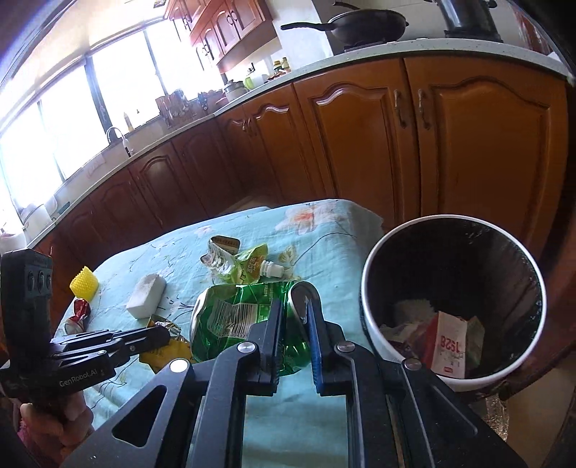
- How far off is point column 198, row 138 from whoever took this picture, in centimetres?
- I'd estimate 132.8 centimetres.
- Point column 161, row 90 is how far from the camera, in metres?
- Maybe 1.449 metres.
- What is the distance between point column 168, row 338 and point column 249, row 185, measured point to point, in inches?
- Straight line: 59.9 inches.
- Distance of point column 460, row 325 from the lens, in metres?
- Looks like 0.196 metres.
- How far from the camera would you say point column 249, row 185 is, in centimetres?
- It's 156.9 centimetres away.
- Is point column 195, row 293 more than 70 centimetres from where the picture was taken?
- no
